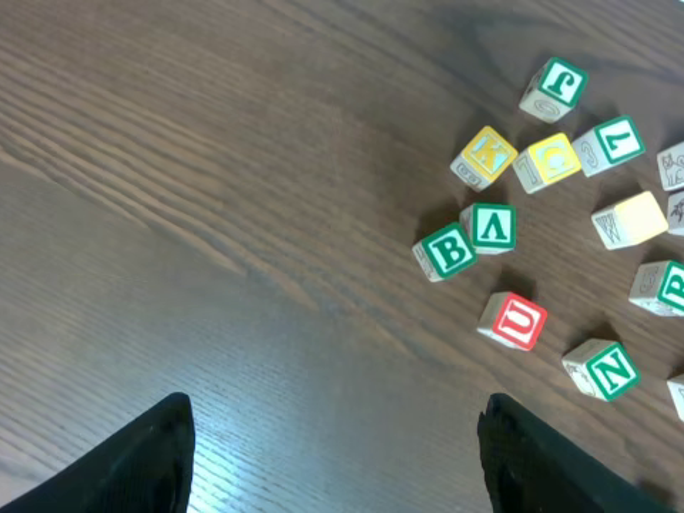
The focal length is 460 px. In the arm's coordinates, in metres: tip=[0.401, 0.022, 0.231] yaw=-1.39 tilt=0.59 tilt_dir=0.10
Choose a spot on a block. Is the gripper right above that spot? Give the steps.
Block: at (630, 221)
Spot straight below the gripper: (312, 349)
Offset right in the image ≈ 0.218 m
Offset up in the image ≈ 0.090 m
Image right, in the arm's axes = (cos(yaw), sin(yaw)) = (cos(-1.39), sin(-1.39)) = (0.180, -0.984)
Image up, in the arm's axes = (-sin(yaw), cos(yaw)) = (0.984, 0.180)
Move = offset right · image right + offset up · image up = 0.218 · (0.180, -0.984) + 0.090 · (0.984, 0.180) = (0.128, -0.198) m
Goal = tip + move = (0.401, 0.022) + (0.128, -0.198) = (0.529, -0.176) m
Length of the move = √(0.128² + (-0.198)²) = 0.236 m
Lined up (within 0.02 m)? 0.236 ≥ 0.02, so no
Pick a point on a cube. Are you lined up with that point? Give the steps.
Cube: at (556, 86)
Spot straight below the gripper: (312, 349)
Offset right in the image ≈ 0.169 m
Offset up in the image ≈ 0.188 m
Image right, in the arm's axes = (cos(yaw), sin(yaw)) = (cos(-1.39), sin(-1.39)) = (0.180, -0.984)
Image up, in the arm's axes = (-sin(yaw), cos(yaw)) = (0.984, 0.180)
Move = offset right · image right + offset up · image up = 0.169 · (0.180, -0.984) + 0.188 · (0.984, 0.180) = (0.215, -0.132) m
Goal = tip + move = (0.401, 0.022) + (0.215, -0.132) = (0.616, -0.110) m
Length of the move = √(0.215² + (-0.132)²) = 0.252 m
Lined up (within 0.02 m)? 0.252 ≥ 0.02, so no
